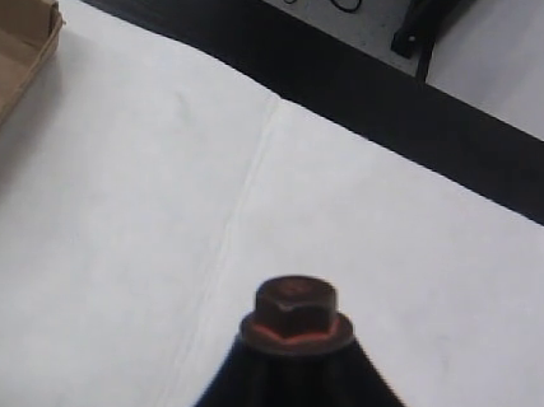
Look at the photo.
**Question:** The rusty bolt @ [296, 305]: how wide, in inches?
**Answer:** That'd be about 0.6 in.

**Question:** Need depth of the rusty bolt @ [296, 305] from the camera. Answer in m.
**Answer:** I'd say 0.109 m.

